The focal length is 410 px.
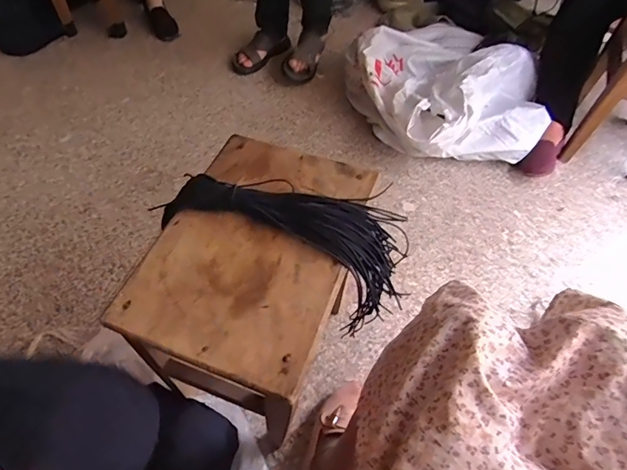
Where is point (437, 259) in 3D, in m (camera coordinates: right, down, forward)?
(0.303, 0.059, 1.020)

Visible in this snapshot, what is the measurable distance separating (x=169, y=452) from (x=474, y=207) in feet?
3.07

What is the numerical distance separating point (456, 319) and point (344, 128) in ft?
3.10

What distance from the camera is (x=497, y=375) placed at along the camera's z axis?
0.40m

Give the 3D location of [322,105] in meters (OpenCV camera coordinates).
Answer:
(0.026, -0.423, 1.344)

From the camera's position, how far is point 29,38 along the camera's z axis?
5.029ft

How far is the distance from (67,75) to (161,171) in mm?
599

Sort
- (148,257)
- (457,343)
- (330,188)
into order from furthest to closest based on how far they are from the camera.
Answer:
(330,188)
(148,257)
(457,343)

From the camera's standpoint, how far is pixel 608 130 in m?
1.42

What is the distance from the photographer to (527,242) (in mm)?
1064

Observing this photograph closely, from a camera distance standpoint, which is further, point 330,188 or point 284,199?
point 330,188

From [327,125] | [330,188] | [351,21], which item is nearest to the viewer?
[330,188]

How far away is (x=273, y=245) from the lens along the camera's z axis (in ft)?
1.65

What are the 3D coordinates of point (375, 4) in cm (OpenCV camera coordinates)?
(27.7, -104.2, 186.6)

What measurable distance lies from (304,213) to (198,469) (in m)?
0.46

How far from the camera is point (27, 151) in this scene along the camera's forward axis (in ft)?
3.77

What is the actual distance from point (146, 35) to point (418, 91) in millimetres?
1071

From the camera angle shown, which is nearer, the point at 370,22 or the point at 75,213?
the point at 75,213

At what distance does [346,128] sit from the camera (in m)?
1.30

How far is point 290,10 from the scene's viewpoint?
4.910 feet

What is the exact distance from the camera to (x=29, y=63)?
1.42 metres

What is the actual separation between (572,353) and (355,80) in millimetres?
1128

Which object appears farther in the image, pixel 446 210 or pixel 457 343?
pixel 446 210
